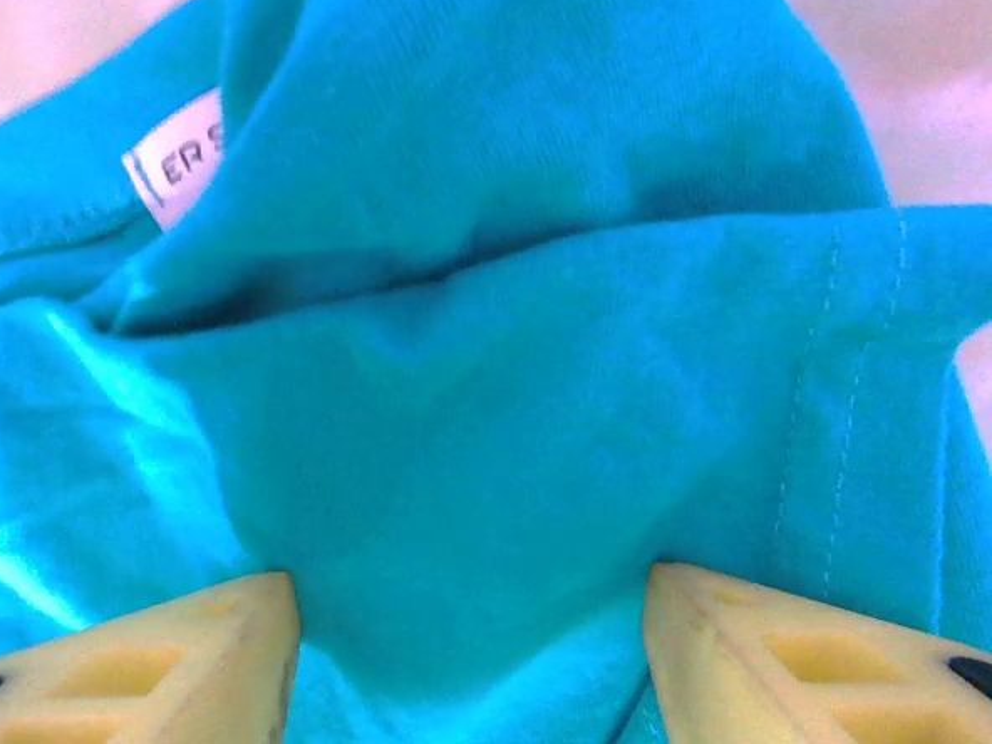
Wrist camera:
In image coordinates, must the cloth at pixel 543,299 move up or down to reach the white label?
Up.
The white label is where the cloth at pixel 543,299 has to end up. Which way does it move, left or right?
Left.
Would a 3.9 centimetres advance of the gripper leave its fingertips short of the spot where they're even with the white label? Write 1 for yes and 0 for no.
0
